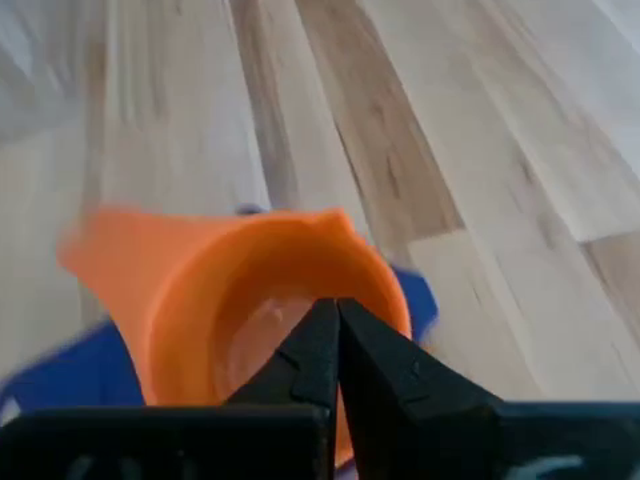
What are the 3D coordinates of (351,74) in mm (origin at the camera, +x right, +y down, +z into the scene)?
(18, -100, 262)

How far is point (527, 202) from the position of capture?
0.698ft

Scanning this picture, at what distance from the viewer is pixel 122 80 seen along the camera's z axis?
0.895 feet

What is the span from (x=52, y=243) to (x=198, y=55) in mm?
150

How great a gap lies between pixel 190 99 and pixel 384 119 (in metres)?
0.118

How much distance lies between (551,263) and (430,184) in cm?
6.5

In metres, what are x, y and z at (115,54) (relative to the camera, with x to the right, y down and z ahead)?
(-0.139, -0.126, 0.286)

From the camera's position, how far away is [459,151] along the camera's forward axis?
0.754 feet

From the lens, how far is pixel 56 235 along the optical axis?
8.58 inches

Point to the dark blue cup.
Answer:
(64, 387)

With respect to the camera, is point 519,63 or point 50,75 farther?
point 50,75

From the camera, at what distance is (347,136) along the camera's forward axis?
239 mm

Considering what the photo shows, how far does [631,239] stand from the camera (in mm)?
201

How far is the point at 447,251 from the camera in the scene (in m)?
0.202

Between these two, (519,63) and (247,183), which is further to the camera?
(519,63)

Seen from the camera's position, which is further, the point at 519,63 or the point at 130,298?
the point at 519,63

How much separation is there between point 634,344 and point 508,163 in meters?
0.098

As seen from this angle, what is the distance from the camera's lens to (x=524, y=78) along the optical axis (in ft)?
0.829
